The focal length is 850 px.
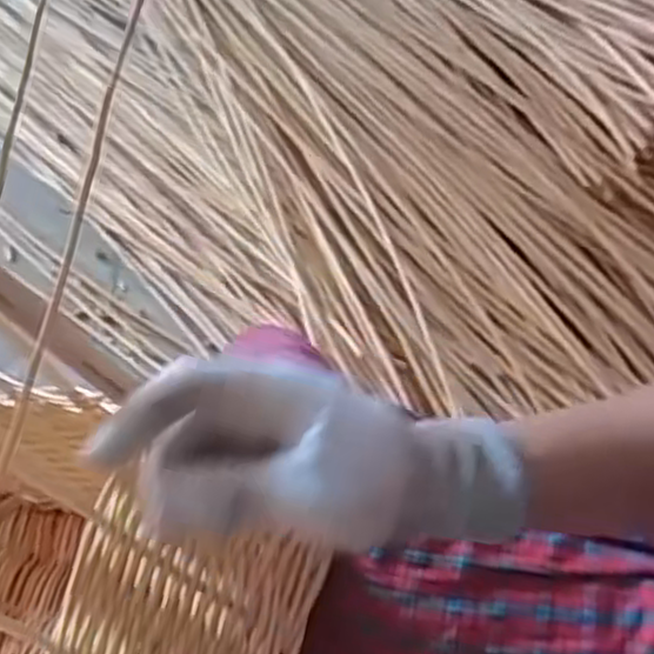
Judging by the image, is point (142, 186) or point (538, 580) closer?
point (538, 580)

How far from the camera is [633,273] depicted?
96.5 cm

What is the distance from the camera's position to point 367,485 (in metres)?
0.340

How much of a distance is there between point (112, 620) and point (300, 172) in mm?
685

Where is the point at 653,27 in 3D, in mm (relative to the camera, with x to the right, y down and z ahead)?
(369, -342, 966)

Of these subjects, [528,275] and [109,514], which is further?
[528,275]

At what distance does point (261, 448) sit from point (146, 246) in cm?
69.5

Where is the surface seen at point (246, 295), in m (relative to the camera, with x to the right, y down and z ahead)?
(-0.093, -0.038, 0.966)

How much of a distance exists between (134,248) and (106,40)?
1.145ft

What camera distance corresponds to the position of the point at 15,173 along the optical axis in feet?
3.389

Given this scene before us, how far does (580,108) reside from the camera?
0.970 m

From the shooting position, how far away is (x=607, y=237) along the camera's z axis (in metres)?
0.967

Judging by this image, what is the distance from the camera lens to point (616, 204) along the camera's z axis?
97.6 cm

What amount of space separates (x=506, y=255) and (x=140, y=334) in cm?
42.5

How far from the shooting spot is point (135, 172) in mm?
1038

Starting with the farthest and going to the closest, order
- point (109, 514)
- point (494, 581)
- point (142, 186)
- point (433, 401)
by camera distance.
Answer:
point (142, 186) → point (433, 401) → point (494, 581) → point (109, 514)

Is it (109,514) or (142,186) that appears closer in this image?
(109,514)

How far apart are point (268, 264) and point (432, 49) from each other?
320 millimetres

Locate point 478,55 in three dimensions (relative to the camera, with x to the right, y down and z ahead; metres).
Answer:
(0.177, -0.322, 0.996)

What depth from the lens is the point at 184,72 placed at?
1106 millimetres

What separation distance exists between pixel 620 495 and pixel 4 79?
0.988 metres

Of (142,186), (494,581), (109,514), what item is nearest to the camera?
(109,514)

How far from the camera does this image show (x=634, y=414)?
415 mm
